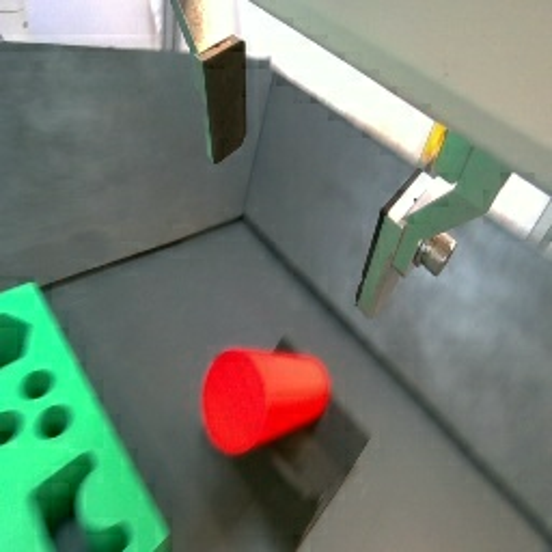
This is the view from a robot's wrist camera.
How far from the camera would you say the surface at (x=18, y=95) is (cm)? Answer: 37.4 centimetres.
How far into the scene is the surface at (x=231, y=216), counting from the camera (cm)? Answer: 55.5 centimetres.
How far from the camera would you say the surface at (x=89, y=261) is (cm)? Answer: 41.1 centimetres.
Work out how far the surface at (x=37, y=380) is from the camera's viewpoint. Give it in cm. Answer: 27.5 centimetres.
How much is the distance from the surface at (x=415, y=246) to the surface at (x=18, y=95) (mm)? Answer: 448 millimetres.
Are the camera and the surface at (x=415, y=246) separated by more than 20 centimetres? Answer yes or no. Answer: No.
